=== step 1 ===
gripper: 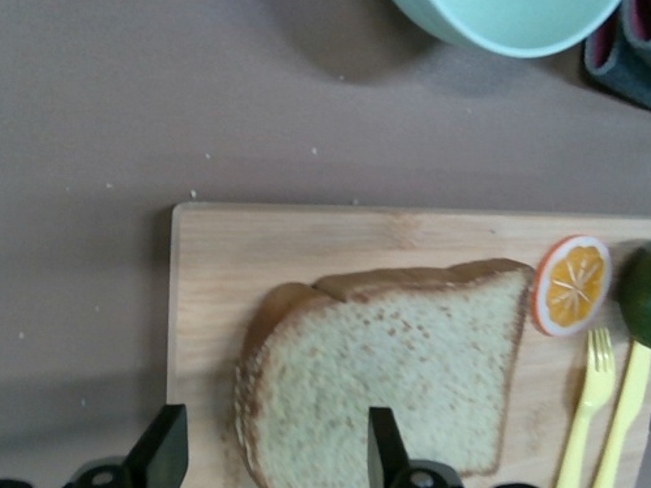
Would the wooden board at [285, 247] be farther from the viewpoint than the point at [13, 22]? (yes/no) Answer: yes
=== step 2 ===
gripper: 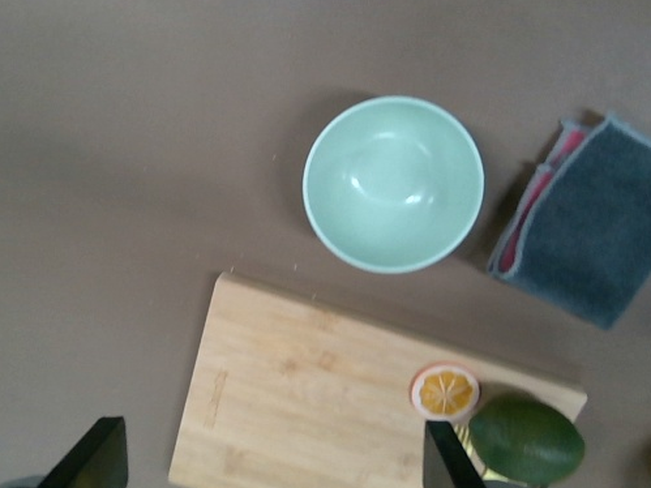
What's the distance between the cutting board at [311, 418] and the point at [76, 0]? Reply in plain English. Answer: Straight-line distance, the cutting board at [311, 418] to the point at [76, 0]: 0.391 m.
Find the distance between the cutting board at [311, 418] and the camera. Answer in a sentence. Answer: The distance between the lens and the cutting board at [311, 418] is 0.459 m.
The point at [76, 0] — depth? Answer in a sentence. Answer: In camera coordinates, the point at [76, 0] has a depth of 0.368 m.
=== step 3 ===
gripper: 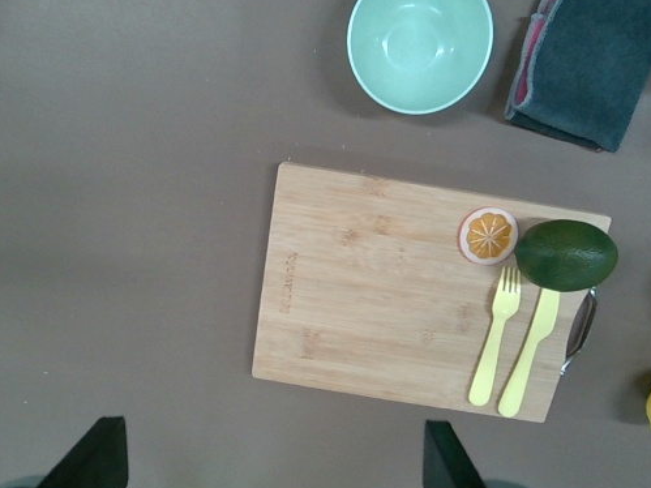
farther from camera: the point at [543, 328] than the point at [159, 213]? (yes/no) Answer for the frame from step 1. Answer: yes
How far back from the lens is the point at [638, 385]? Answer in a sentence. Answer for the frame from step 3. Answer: The estimated depth of the point at [638, 385] from the camera is 0.559 m.
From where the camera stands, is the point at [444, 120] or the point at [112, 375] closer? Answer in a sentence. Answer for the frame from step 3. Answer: Of the two, the point at [444, 120] and the point at [112, 375], the one nearest the camera is the point at [444, 120].
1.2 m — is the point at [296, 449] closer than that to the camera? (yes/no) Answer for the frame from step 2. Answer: yes
